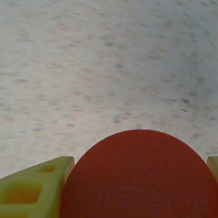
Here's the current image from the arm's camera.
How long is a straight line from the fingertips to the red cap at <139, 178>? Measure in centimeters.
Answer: Around 1.8 cm.
